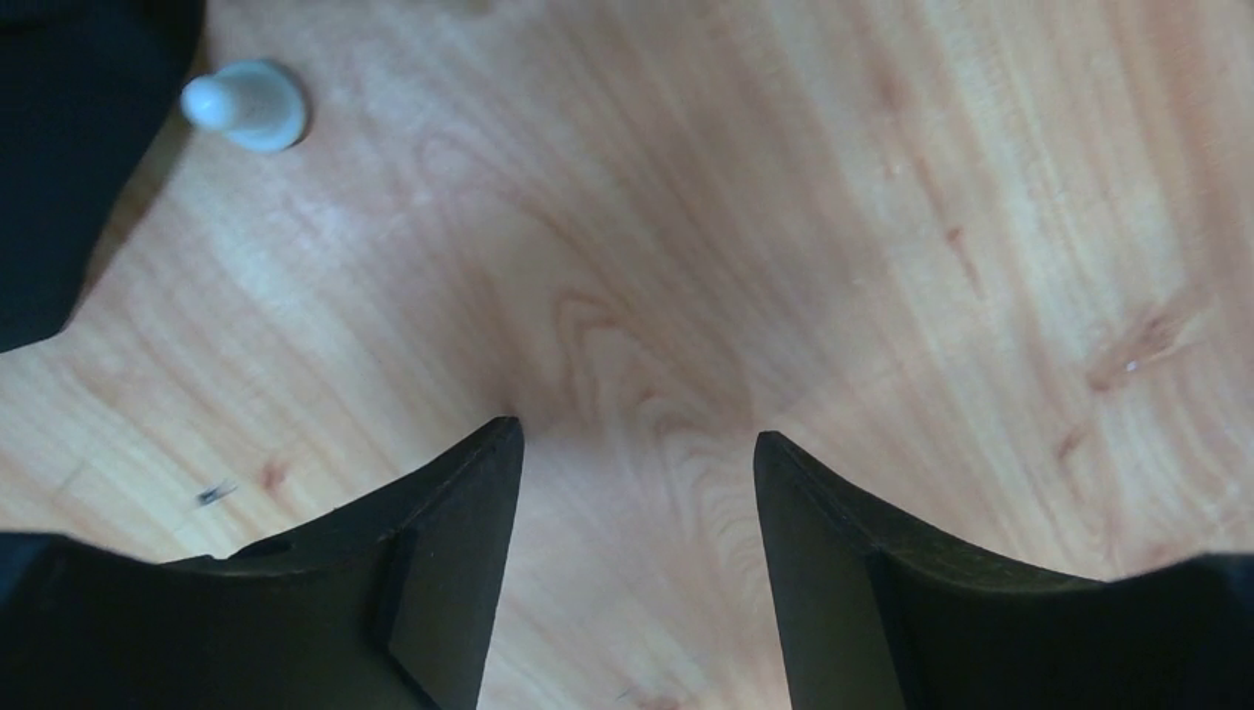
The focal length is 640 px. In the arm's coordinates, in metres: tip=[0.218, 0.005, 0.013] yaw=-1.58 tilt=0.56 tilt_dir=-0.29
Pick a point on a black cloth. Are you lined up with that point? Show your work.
Black cloth: at (59, 148)
Going straight down, the gripper lands at: (630, 428)
Offset right in the image ≈ -0.099 m
Offset up in the image ≈ 0.064 m
Image right, in the arm's axes = (cos(yaw), sin(yaw)) = (cos(-1.58), sin(-1.58)) = (-0.009, -1.000)
Image up, in the arm's axes = (-sin(yaw), cos(yaw)) = (1.000, -0.009)
Move = offset right * image right + offset up * image up = -0.099 * (-0.009, -1.000) + 0.064 * (1.000, -0.009) = (0.065, 0.098) m
New position = tip + move = (0.218, 0.005) + (0.065, 0.098) = (0.283, 0.103) m
Distance to move = sqrt(0.065^2 + 0.098^2) = 0.118 m
Lined up (within 0.02 m)? 0.118 >= 0.02, so no
